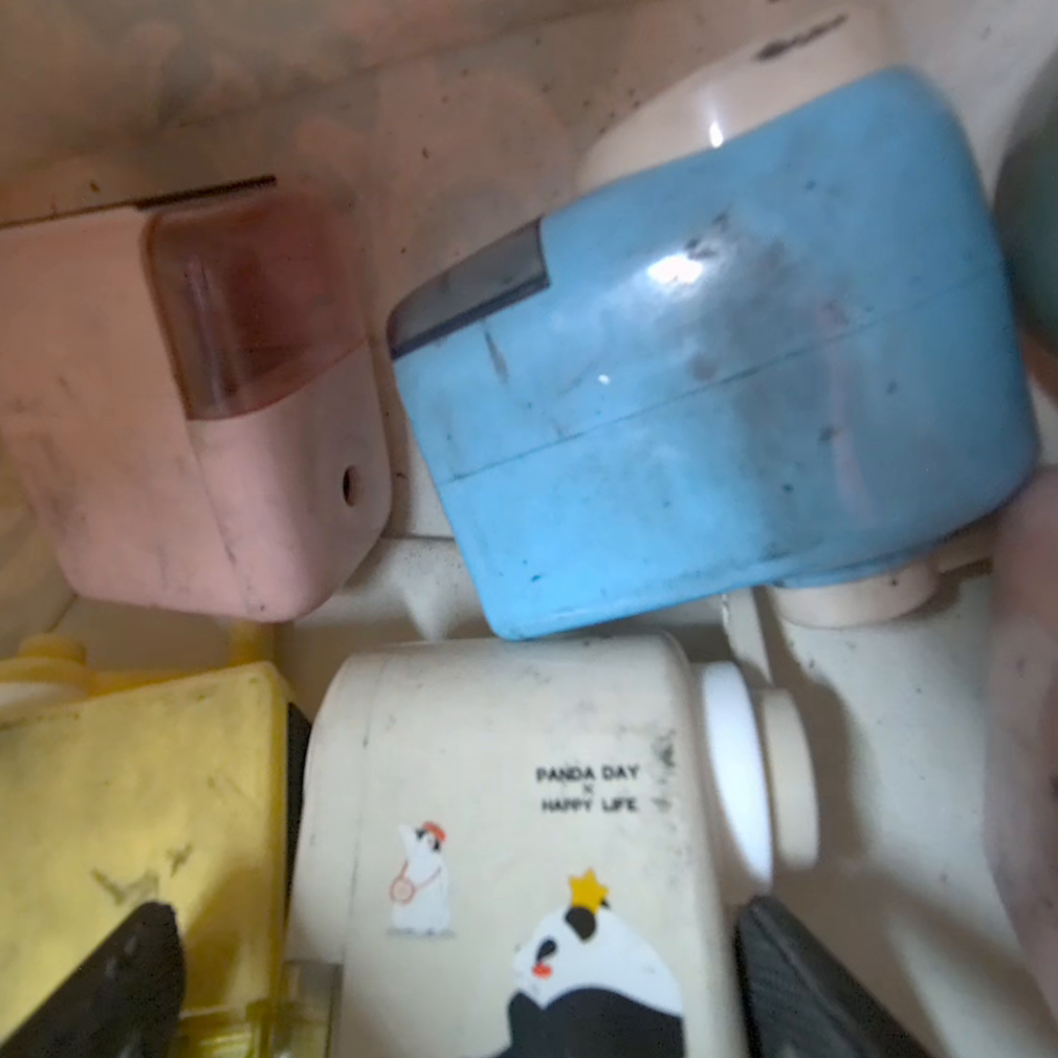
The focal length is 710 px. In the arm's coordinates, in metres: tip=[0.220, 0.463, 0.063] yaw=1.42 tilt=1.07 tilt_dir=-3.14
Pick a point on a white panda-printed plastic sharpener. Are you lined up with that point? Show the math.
White panda-printed plastic sharpener: at (521, 796)
Where the gripper would land if it went straight down: (465, 941)
Offset right in the picture: about 0.010 m
Offset up in the picture: about 0.017 m
Picture right, in the arm's axes = (cos(yaw), sin(yaw)) = (cos(1.42), sin(1.42)) = (0.150, 0.989)
Picture up, in the arm's axes = (-sin(yaw), cos(yaw)) = (-0.989, 0.150)
Move = offset right * picture right + offset up * picture up = 0.010 * (0.150, 0.989) + 0.017 * (-0.989, 0.150) = (-0.015, 0.012) m
New position = tip + move = (0.220, 0.463) + (-0.015, 0.012) = (0.205, 0.475) m
Length of the move = sqrt((-0.015)^2 + 0.012^2) = 0.019 m
Lined up (within 0.02 m)? 0.019 < 0.02, so yes
